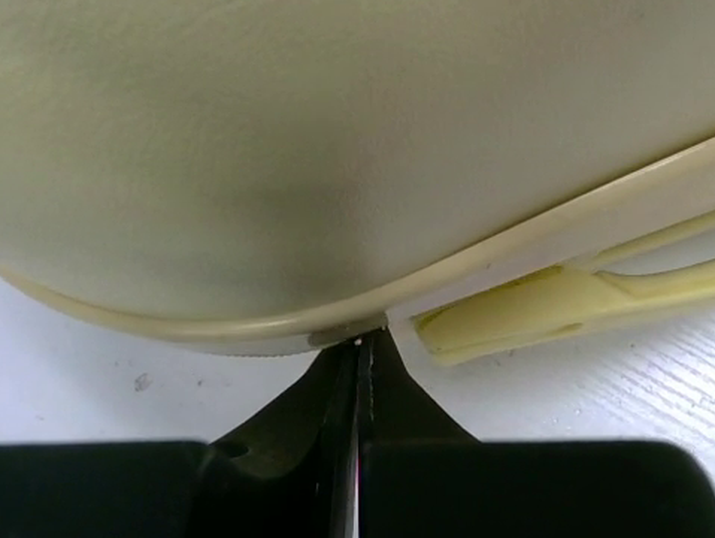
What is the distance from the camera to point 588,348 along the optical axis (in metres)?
0.23

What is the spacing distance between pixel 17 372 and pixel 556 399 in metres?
0.23

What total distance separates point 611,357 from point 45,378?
0.792 ft

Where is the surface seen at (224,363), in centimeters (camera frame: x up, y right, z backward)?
(-4.0, -5.6, -25.4)

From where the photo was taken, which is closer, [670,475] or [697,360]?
[670,475]

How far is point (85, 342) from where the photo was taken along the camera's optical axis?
0.885ft

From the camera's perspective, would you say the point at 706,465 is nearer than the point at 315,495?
No

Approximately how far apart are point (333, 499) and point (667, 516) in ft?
0.08

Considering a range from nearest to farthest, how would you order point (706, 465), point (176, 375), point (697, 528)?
point (697, 528)
point (706, 465)
point (176, 375)

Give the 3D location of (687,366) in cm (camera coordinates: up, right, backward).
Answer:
(-3.7, 12.4, -21.5)

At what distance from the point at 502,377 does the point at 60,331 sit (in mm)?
198

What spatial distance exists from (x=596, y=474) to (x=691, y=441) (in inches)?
8.40

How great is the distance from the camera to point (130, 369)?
0.26 metres

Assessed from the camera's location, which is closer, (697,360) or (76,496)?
(76,496)

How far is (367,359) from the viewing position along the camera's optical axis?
11.4 cm

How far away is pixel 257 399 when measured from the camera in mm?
246

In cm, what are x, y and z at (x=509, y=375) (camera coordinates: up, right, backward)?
(-4.1, 5.9, -22.8)

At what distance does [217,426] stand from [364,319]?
0.526ft

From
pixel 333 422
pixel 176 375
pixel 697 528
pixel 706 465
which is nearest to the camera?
pixel 697 528

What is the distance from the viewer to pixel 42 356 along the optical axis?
0.27 meters

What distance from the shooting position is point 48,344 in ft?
0.90

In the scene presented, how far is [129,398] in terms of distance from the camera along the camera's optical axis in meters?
0.26

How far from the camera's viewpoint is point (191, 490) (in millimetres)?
33
